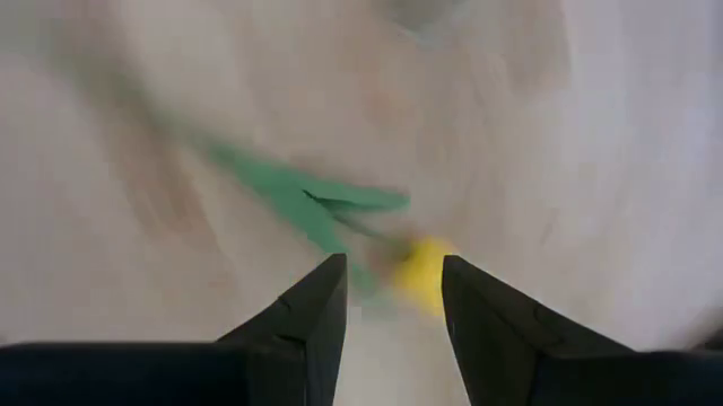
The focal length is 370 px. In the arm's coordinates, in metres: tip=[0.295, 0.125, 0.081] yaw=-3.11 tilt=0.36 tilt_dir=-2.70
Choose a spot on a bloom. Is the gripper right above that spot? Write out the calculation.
Bloom: pixel (424, 274)
Spot straight below the gripper: (326, 205)
Error right in the picture ≈ 0.062 m
Error up in the picture ≈ -0.050 m
Picture right, in the arm's axes = (cos(yaw), sin(yaw)) = (cos(-3.11), sin(-3.11)) = (-1.000, -0.032)
Picture up, in the arm's axes = (-sin(yaw), cos(yaw)) = (0.032, -1.000)
Move = error right × picture right + error up × picture up = 0.062 × (-1.000, -0.032) + (-0.050) × (0.032, -1.000) = (-0.064, 0.048) m
New position = tip + move = (0.295, 0.125) + (-0.064, 0.048) = (0.231, 0.173) m
Length of the move = √((-0.064)² + 0.048²) = 0.080 m
Lined up (within 0.02 m)? 0.080 ≥ 0.02, so no
